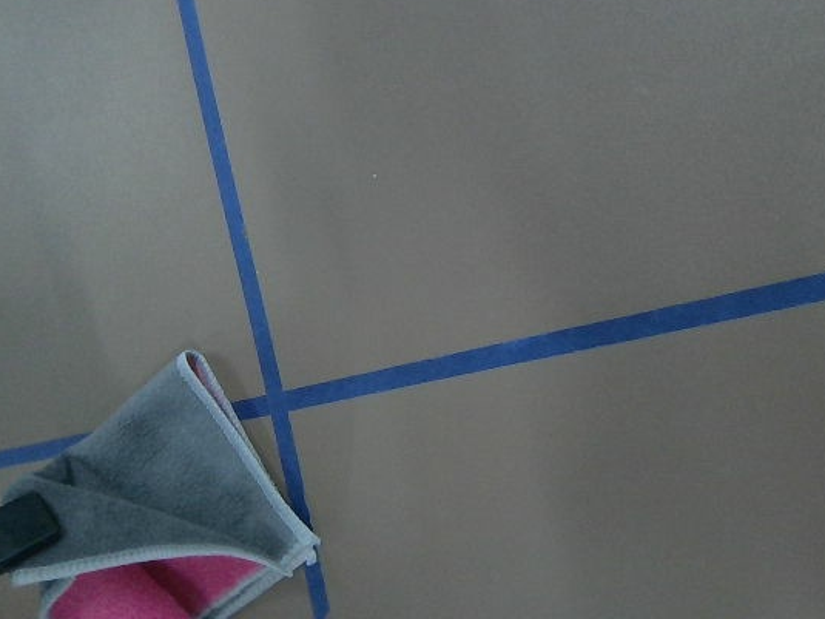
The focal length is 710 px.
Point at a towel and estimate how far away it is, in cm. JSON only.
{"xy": [181, 530], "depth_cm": 34.3}
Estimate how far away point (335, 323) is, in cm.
33.7
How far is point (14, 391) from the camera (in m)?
0.416
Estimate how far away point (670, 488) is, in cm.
28.4
